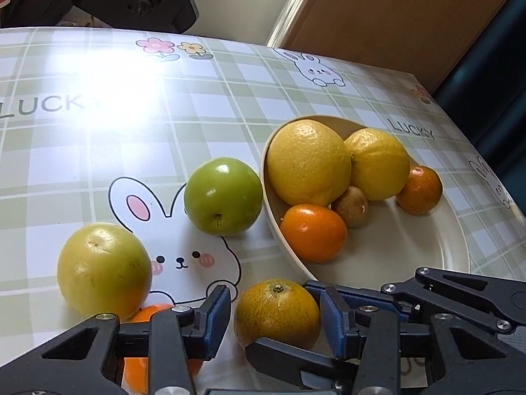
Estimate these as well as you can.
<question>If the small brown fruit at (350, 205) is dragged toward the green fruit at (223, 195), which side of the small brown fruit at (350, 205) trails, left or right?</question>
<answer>Right.</answer>
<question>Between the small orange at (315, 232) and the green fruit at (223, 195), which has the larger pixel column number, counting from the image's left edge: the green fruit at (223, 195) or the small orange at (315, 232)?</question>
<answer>The small orange.</answer>
